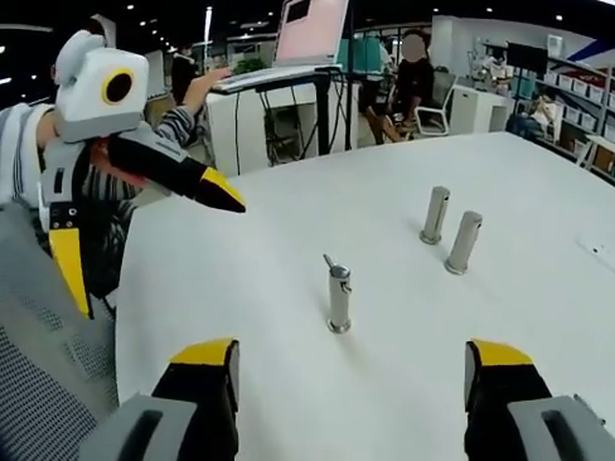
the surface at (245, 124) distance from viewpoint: 69.4 inches
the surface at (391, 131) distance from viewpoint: 74.2 inches
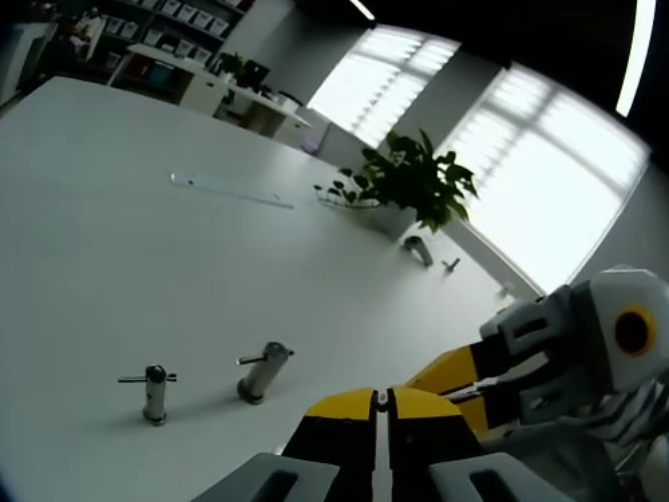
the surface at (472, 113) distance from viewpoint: 93.9 inches
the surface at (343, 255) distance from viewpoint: 23.3 inches
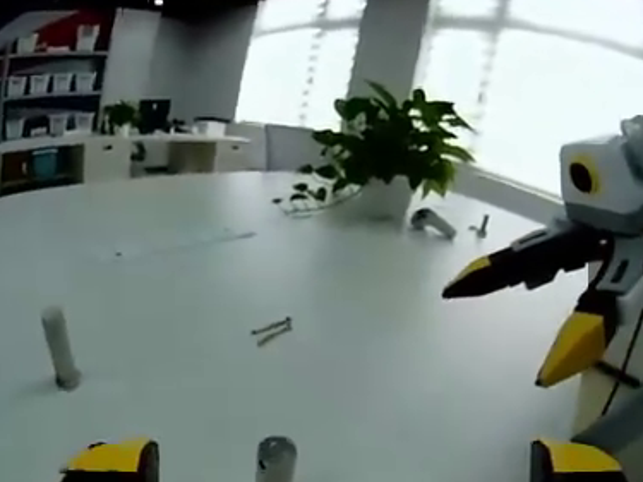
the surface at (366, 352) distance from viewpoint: 14.1 inches
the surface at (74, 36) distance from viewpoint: 139.7 inches
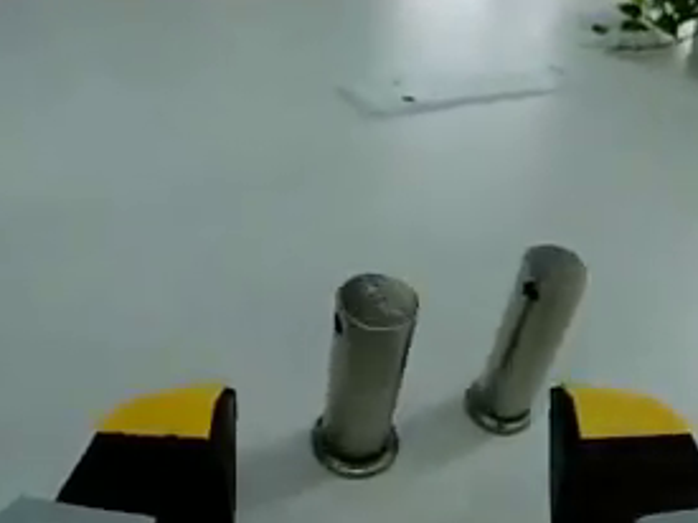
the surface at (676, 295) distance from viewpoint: 9.2 inches
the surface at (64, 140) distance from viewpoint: 11.6 inches
